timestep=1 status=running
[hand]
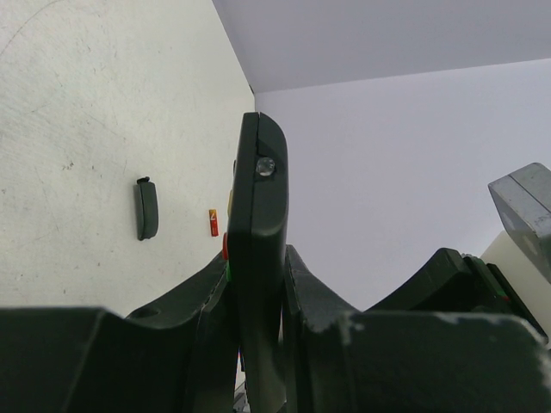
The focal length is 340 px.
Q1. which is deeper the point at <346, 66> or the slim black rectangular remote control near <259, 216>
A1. The point at <346, 66>

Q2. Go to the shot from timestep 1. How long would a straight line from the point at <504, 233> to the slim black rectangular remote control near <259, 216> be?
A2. 16.7 cm

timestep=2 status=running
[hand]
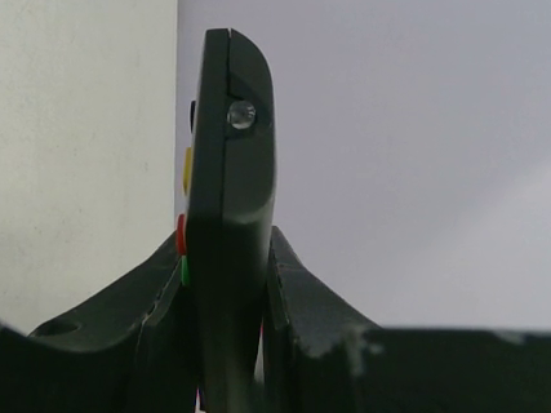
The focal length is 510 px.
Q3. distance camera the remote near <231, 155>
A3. 8.5 cm

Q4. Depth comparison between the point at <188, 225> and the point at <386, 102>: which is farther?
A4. The point at <386, 102>

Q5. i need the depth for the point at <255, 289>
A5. 9.0 cm

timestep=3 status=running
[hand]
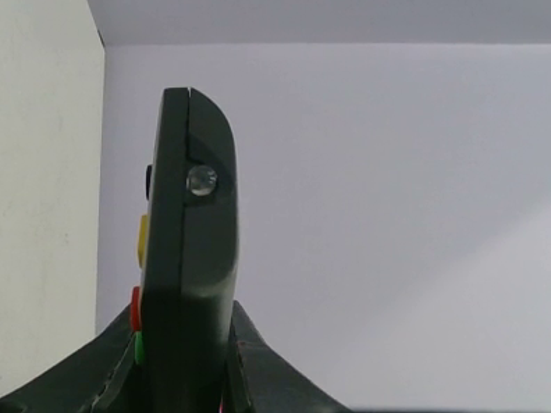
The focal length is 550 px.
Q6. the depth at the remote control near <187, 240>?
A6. 8.2 cm

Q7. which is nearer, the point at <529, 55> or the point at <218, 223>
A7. The point at <218, 223>

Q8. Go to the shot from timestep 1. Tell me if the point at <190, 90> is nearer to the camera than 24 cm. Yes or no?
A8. No

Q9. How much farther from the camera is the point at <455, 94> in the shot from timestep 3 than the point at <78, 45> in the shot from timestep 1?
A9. 76.4 cm

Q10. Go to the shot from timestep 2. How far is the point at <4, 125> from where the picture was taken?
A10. 33.4 cm

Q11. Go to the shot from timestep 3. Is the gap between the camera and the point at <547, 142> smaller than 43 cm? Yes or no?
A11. No

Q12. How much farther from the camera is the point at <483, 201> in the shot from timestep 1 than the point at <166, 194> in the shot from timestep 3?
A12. 72.3 cm

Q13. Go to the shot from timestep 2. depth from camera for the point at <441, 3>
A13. 95.4 cm

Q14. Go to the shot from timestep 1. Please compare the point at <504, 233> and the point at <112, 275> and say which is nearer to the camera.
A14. The point at <504, 233>

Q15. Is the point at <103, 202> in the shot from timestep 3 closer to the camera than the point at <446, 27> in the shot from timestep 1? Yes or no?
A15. No

